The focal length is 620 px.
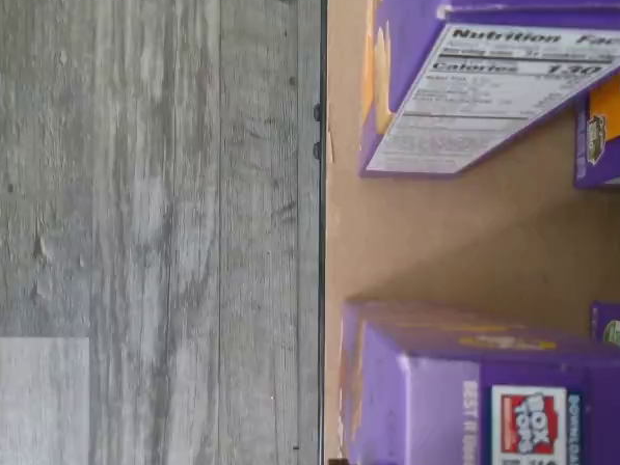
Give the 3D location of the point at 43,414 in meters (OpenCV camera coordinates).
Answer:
(-0.156, 0.107, 0.371)

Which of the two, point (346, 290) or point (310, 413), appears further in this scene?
point (310, 413)

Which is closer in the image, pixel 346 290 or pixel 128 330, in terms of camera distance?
pixel 346 290

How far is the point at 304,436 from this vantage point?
370 millimetres

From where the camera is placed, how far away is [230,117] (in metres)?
0.381

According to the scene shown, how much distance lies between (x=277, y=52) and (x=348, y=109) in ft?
0.305

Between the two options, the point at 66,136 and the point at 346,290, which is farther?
the point at 66,136

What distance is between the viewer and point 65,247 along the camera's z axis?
37.6cm

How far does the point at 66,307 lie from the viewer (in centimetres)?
37.4

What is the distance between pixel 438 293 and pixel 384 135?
0.119 m

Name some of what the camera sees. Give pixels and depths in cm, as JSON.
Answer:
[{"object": "purple carton", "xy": [467, 394], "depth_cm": 10.6}, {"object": "brown board", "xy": [448, 235], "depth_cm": 30.8}]

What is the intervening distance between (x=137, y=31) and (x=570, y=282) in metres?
0.284

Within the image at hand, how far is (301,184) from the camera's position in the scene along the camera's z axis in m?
0.379

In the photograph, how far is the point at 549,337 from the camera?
13.8cm

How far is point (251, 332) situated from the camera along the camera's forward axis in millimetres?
374

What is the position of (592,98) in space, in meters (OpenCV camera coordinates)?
(0.129, -0.061, 0.287)

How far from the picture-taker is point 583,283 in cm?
30.6
